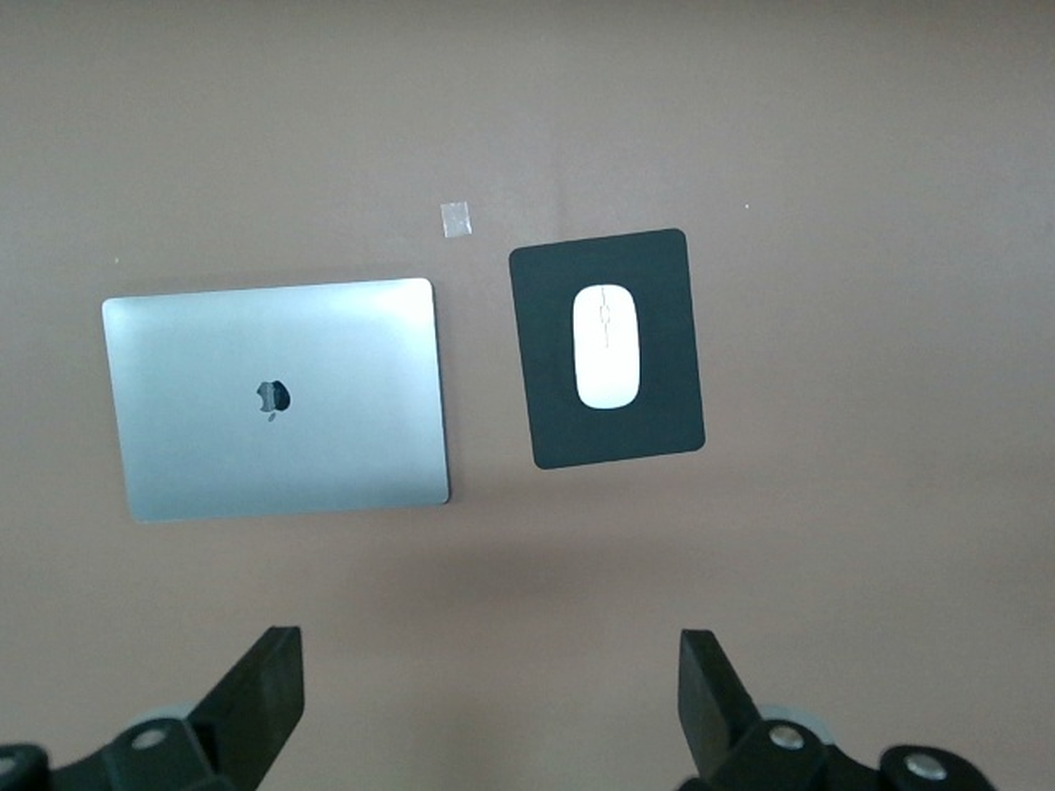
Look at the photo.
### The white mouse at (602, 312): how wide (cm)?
~5.8 centimeters

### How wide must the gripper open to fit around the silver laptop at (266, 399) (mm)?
~210 millimeters

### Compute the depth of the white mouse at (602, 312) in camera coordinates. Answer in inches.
~23.3 inches

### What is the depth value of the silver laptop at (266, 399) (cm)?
~59.1 centimeters

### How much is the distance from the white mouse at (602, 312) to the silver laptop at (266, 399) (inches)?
~12.7 inches

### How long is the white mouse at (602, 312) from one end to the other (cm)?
~11.5 centimeters

